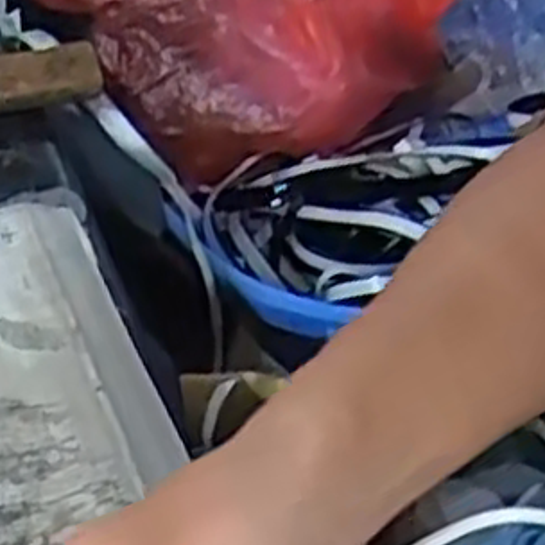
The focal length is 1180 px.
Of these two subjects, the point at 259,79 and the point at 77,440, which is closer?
the point at 77,440

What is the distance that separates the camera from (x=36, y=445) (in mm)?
362

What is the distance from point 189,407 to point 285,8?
31.1cm

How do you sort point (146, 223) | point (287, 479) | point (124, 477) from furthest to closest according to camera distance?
point (146, 223)
point (124, 477)
point (287, 479)

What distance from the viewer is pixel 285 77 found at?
2.339ft

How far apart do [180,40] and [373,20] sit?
163 millimetres

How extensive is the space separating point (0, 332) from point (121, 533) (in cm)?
16.5

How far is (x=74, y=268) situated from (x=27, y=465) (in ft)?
0.288

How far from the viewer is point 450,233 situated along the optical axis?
1.176 feet

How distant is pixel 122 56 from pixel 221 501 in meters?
0.511

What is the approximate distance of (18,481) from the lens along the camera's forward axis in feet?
1.156

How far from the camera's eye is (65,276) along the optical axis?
413 mm

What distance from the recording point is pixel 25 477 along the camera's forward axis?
1.160ft

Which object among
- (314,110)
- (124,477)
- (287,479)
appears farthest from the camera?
(314,110)

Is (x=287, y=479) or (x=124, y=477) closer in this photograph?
(x=287, y=479)

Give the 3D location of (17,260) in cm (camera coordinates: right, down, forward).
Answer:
(-9.1, -0.4, 41.7)

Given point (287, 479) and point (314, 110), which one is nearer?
point (287, 479)

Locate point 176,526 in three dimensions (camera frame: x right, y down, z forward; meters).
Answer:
(-0.020, 0.053, 0.242)

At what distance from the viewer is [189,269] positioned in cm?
55.9

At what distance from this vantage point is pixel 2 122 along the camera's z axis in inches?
19.72

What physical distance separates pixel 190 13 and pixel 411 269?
0.388 meters

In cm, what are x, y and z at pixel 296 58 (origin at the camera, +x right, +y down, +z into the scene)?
(1.3, -12.4, 70.0)

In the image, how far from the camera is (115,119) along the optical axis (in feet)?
1.792
